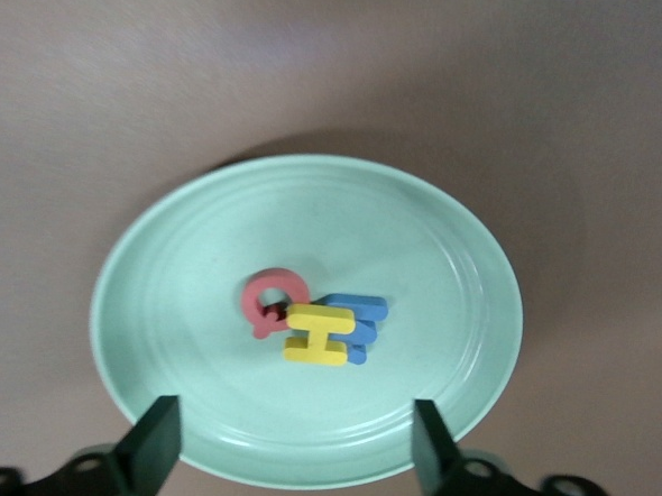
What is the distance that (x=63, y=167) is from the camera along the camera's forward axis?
184 mm

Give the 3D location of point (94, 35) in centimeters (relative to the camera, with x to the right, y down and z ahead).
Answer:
(-8.8, -7.9, 16.2)

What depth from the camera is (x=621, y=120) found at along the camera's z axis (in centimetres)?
18.6

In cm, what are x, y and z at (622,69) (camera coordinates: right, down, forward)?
(11.7, -7.2, 17.7)

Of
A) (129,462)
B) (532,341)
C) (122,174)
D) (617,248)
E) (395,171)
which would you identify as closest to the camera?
(129,462)

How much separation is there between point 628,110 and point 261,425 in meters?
0.241

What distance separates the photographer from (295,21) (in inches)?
6.44

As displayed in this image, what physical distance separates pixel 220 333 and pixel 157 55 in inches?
5.16

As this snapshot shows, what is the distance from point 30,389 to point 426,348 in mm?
224

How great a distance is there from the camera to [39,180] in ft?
0.611

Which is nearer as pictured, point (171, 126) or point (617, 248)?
point (171, 126)

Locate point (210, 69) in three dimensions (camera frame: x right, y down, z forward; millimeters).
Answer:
(-47, -69, 170)

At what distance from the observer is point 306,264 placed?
0.206 metres

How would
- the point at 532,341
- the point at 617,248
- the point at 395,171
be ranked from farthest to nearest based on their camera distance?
1. the point at 532,341
2. the point at 617,248
3. the point at 395,171

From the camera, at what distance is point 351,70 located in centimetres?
17.2

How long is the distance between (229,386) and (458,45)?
0.200 metres

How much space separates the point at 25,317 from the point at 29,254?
39mm

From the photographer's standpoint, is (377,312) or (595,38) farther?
(377,312)

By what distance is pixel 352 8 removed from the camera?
16.3 centimetres

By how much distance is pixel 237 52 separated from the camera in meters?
0.167

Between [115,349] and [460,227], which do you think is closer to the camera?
[460,227]

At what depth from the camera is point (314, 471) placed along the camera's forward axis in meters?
0.255

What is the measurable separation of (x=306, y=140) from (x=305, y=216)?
3.2 centimetres
